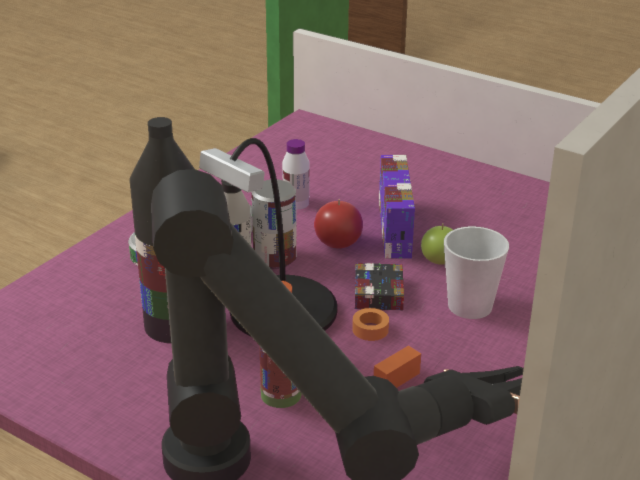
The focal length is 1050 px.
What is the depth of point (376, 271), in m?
1.536
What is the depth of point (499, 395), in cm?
114.4
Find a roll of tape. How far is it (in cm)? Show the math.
Location: (370, 330)
Edges: (353, 324), (388, 324)
Size in pixels = 388 − 353 = 35 px
Real size ≈ 4.8 cm
Depth = focal length × real size / size in pixels = 1050 × 4.8 / 35 = 144.0 cm
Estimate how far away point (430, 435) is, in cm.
111.4
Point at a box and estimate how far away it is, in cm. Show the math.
Location: (379, 286)
Edges: (355, 286), (403, 286)
Size in pixels = 403 − 355 = 48 px
Real size ≈ 6.9 cm
Depth = focal length × real size / size in pixels = 1050 × 6.9 / 48 = 150.9 cm
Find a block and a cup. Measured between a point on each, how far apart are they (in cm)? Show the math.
Block: pixel (399, 366), depth ≈ 133.7 cm
Cup: pixel (473, 275), depth ≈ 143.1 cm
Gap across the image ≈ 15.6 cm
Depth gap = 143.1 − 133.7 = 9.4 cm
Distance = √(gap across the image² + depth gap²) = √(15.6² + 9.4²) = 18.2 cm
